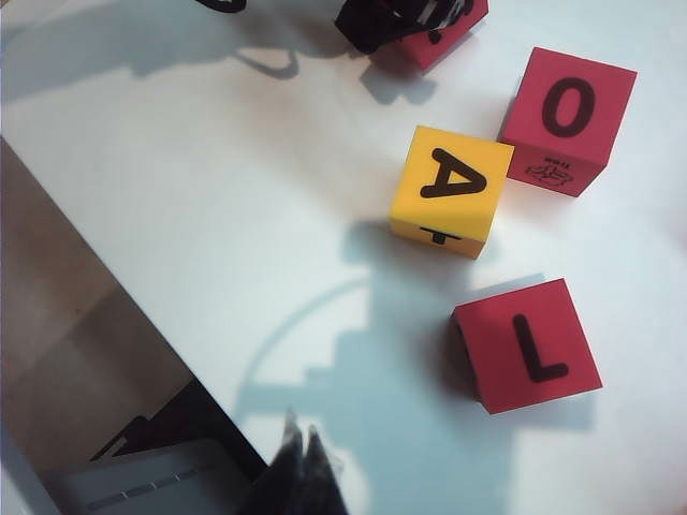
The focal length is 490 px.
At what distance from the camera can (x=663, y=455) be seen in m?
0.249

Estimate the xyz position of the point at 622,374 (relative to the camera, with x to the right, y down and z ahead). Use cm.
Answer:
(14.4, 6.3, 25.9)

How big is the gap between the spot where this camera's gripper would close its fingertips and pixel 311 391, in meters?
0.193

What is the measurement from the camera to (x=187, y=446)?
79.7 centimetres

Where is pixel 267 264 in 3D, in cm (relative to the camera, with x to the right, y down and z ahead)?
(-5.1, 0.5, 30.2)

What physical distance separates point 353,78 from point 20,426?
126.9 centimetres

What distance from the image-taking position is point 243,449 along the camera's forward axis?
0.893 meters

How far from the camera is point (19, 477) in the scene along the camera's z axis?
0.337m

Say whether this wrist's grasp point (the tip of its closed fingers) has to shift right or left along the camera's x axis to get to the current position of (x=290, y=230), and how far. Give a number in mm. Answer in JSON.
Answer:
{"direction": "left", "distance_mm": 28}

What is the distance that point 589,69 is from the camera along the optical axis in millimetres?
239

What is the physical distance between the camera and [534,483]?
0.842 feet

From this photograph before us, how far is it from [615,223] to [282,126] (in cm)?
20.7

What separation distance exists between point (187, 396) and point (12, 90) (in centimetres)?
70.3

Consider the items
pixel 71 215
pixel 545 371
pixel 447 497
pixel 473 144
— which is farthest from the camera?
pixel 71 215

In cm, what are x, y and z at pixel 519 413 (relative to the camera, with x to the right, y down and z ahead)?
(9.1, 8.5, 26.4)

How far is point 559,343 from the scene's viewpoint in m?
0.220

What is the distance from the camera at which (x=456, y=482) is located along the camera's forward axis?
0.863 feet

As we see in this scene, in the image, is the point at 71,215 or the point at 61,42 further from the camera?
the point at 61,42

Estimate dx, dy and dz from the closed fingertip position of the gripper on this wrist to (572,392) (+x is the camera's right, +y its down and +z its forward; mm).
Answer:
(107, 23, 120)

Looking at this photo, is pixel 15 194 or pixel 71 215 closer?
pixel 71 215

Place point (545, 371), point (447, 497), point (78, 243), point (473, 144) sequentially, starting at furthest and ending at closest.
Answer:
point (78, 243)
point (447, 497)
point (473, 144)
point (545, 371)

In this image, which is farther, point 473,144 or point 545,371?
point 473,144

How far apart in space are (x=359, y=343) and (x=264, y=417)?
0.230ft

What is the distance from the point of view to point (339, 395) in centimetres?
28.1

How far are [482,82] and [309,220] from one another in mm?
136

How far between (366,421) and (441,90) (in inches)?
8.00

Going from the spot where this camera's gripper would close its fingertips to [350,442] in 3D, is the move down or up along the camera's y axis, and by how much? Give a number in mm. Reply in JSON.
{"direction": "down", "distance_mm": 68}
